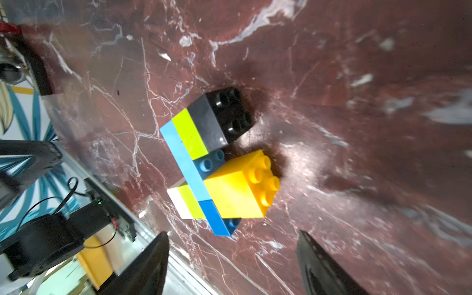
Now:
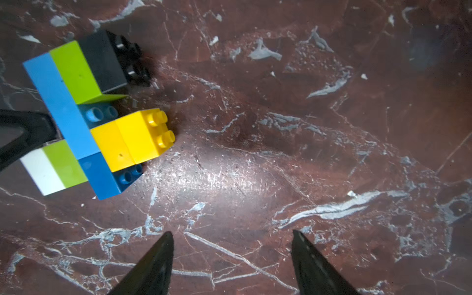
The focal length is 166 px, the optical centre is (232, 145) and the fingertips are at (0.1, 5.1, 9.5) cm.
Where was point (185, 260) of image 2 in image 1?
[251, 272]
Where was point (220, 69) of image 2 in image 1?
[356, 122]
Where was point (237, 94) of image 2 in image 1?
[374, 162]
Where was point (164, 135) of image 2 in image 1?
[267, 188]
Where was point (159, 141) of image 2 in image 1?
[262, 199]
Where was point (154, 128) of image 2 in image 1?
[256, 185]
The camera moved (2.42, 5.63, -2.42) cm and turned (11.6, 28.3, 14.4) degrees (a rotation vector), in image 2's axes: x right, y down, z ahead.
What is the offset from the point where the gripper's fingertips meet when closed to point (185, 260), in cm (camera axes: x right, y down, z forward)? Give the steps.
Same point in image 1: (251, 272)
Lens distortion: small
Corrected for the turn = (251, 272) rotated by (-11.6, -28.3, -14.4) degrees = (207, 339)
Disparity in y = 339 − 260 = 79 px
Pixels from centre = 339 − 145 = 194 px
Depth = (focal length × move down − pixels from centre × move ahead) / disparity = (166 × 5.63 − 194 × (-2.42)) / 79 = (934.58 − (-469.48)) / 79 = 1404.06 / 79 = 17.8 cm
Right of the camera ≈ -5.0 cm
Down from the camera ≈ 11.6 cm
Offset = (right, down, depth) − fingertips = (-5.0, 11.6, 17.8) − (0.1, 5.1, 9.5) = (-5.1, 6.5, 8.3) cm
Between the fingers? no
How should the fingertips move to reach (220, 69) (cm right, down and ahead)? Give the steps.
Same point in image 1: (356, 122)
Lens distortion: small
Corrected for the turn = (356, 122) rotated by (-11.6, -28.3, -14.4) degrees = (253, 142)
Disparity in y = 142 − 69 = 73 px
Pixels from centre = 142 − 145 = -3 px
Depth = (focal length × move down − pixels from centre × move ahead) / disparity = (166 × 5.63 − (-3) × (-2.42)) / 73 = (934.58 − 7.26) / 73 = 927.32 / 73 = 12.7 cm
Right of the camera ≈ -1.0 cm
Down from the camera ≈ -5.4 cm
Offset = (right, down, depth) − fingertips = (-1.0, -5.4, 12.7) − (0.1, 5.1, 9.5) = (-1.1, -10.5, 3.2) cm
Between the fingers? no
